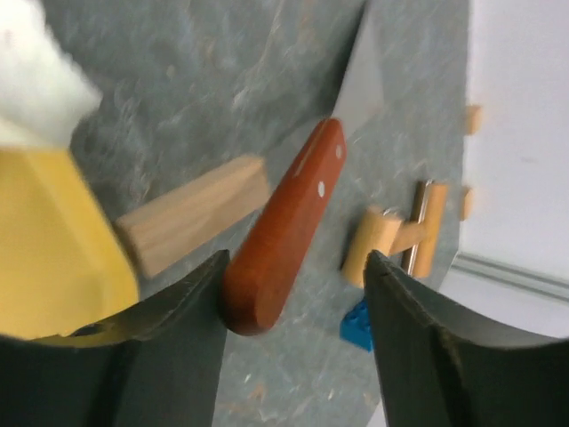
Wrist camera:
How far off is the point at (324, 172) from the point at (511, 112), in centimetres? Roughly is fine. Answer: 42
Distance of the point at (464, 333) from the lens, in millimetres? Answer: 69
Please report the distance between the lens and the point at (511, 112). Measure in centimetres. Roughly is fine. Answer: 48
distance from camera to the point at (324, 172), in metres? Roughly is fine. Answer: 0.19
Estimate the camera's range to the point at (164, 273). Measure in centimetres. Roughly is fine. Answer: 18
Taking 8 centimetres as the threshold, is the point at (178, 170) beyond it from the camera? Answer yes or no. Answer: yes
